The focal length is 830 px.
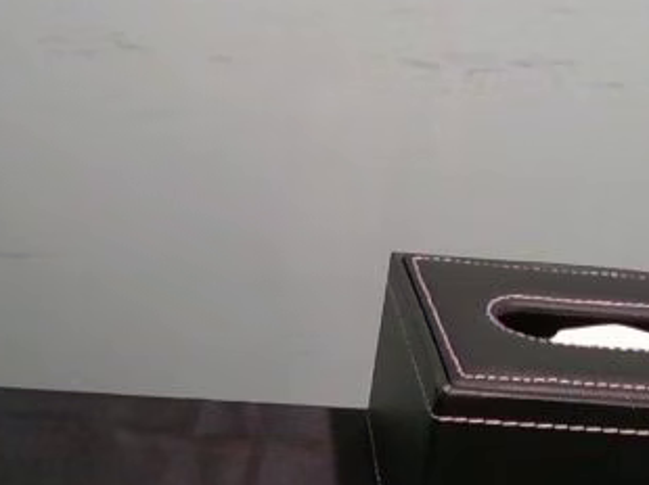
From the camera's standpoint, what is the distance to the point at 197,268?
2.336 feet

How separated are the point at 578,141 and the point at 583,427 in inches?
19.09

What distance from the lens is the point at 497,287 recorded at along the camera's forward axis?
0.344 metres

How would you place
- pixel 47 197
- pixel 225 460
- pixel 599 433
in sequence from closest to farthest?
pixel 599 433
pixel 225 460
pixel 47 197

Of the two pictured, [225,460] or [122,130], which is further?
[122,130]

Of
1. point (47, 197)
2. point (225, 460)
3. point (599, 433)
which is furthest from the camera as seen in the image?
point (47, 197)

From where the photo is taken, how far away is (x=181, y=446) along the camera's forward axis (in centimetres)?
37.3

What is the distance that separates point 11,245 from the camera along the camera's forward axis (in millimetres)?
686

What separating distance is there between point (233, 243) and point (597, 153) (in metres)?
0.313

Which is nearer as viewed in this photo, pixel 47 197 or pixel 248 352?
pixel 47 197

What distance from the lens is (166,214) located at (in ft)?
2.270

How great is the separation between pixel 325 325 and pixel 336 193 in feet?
0.406

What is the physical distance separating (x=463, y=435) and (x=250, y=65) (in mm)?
455

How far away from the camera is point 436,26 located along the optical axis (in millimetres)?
665

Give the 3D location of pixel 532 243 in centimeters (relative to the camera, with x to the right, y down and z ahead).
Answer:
(17.8, 0.2, 73.9)

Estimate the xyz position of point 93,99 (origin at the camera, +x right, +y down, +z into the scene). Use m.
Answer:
(-0.185, -0.115, 0.651)

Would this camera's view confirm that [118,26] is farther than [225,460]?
Yes

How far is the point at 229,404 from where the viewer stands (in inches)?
16.30

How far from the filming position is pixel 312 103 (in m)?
0.674

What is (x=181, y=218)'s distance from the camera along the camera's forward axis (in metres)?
0.695

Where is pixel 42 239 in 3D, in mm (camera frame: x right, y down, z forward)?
(-241, -3, 687)

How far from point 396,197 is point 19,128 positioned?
31.6 cm

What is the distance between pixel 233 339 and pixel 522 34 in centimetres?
35.0
